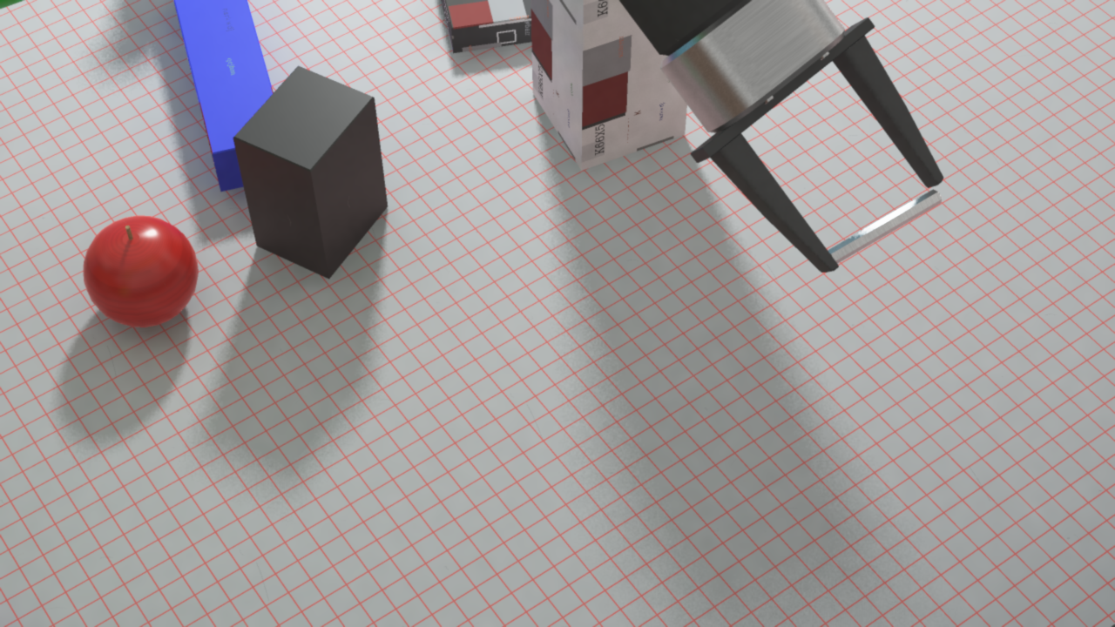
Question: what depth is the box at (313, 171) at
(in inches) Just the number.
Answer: 39.4

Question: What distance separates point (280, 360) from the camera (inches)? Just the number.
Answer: 41.0

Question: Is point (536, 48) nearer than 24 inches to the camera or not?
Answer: No

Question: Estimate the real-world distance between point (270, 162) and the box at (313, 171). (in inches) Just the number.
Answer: 1.2

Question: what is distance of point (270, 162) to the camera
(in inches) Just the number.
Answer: 39.9

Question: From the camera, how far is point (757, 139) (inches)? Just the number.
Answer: 45.1

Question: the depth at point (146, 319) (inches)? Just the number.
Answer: 40.4

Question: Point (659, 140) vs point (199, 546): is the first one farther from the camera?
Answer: Yes

